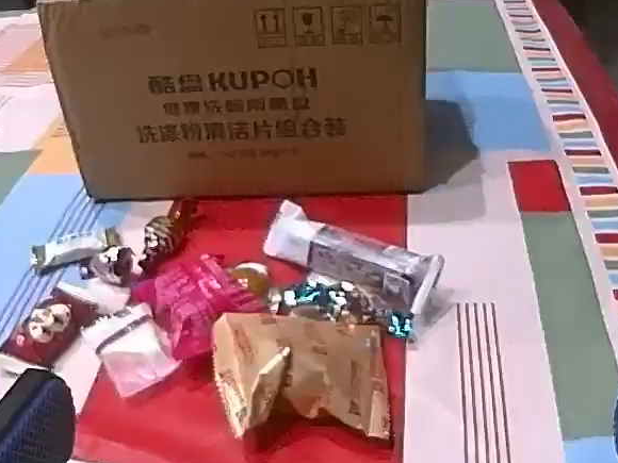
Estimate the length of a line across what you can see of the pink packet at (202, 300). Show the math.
Physical size ≈ 4.4 cm
Edges: (162, 325), (236, 280)
Apparent size = √((236 − 162)² + (325 − 280)²) = 87 px
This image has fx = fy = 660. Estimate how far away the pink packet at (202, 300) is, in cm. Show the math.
Depth = focal length × physical size / apparent size = 660 × 4.4 / 87 = 33.4 cm
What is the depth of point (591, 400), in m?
0.281
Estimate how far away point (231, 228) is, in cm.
40.8
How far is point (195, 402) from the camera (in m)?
0.296
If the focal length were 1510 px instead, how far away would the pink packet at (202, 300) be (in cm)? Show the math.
Depth = focal length × physical size / apparent size = 1510 × 4.4 / 87 = 76.4 cm
